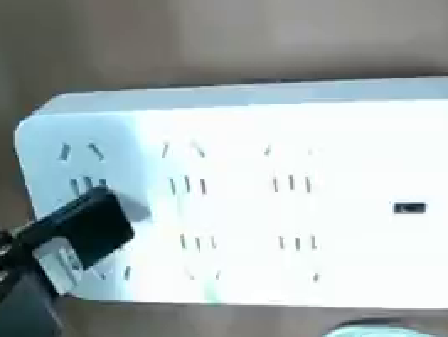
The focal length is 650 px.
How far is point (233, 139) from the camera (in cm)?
23.8
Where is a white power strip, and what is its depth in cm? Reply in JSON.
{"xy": [339, 194], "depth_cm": 24.1}
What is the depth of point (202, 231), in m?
0.259
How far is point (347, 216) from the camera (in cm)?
24.5
